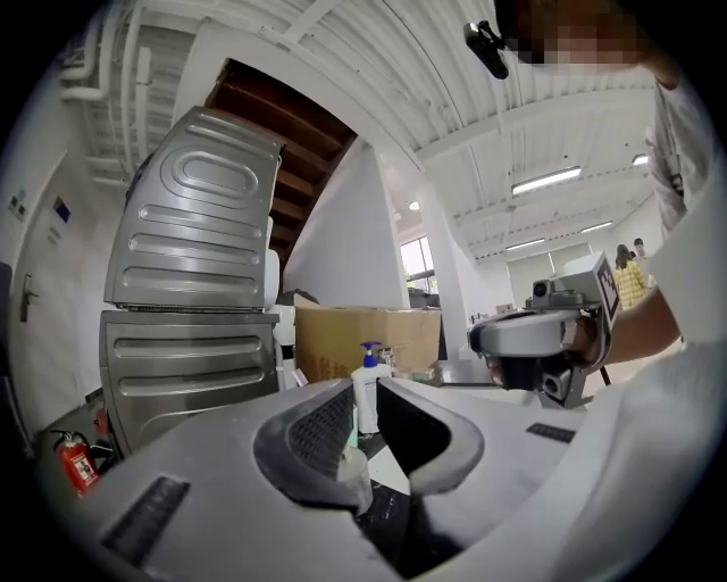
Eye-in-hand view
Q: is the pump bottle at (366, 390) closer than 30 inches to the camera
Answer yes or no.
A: Yes.
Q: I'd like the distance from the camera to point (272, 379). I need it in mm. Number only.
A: 472
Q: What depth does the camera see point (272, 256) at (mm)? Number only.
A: 611
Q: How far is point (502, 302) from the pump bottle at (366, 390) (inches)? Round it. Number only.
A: 283
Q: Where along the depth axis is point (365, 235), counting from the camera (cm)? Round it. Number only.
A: 137
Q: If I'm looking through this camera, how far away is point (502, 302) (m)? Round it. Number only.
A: 5.35
